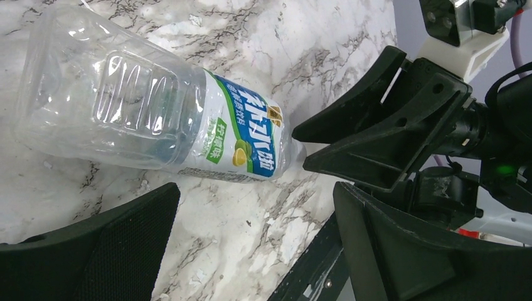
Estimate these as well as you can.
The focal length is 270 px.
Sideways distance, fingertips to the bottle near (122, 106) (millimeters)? left by 61 mm
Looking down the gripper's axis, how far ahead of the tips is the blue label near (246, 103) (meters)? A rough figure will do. around 0.05 m
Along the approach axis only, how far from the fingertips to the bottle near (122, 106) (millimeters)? around 17 mm
